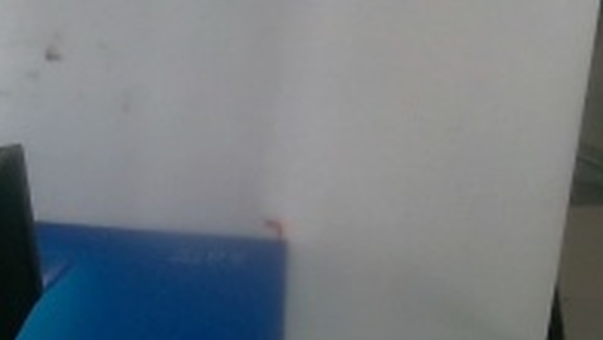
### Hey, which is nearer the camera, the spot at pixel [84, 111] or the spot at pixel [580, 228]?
The spot at pixel [84, 111]

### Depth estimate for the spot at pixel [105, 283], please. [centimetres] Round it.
About 28 centimeters

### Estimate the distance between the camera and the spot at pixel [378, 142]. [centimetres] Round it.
About 33 centimeters

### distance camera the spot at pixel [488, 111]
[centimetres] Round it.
About 32 centimeters

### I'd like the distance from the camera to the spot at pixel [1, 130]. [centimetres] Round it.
About 32 centimeters

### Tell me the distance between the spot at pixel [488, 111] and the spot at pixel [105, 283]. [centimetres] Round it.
About 19 centimeters

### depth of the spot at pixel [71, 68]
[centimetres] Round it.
About 31 centimeters

